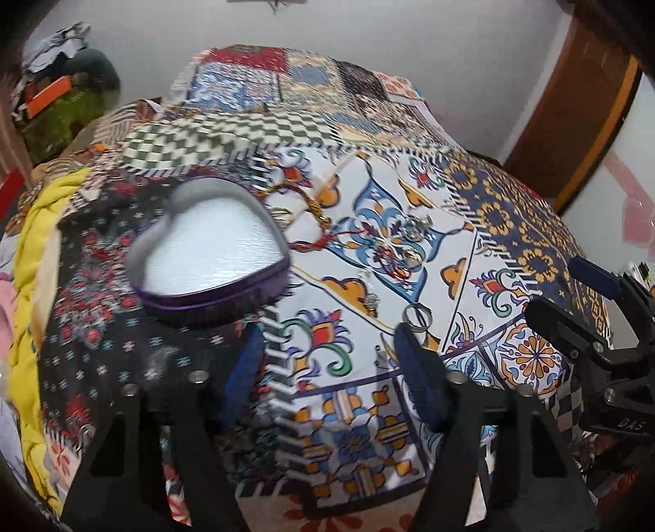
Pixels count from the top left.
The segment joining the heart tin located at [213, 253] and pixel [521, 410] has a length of 164 millimetres.
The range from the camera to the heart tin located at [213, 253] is 139 millimetres.
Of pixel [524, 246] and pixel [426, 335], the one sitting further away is pixel [524, 246].
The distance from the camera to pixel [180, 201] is 152 millimetres.
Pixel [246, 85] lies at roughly 458 millimetres from the camera.
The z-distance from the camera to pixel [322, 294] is 161 millimetres.
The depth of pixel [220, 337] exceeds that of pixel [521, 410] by 80 millimetres.
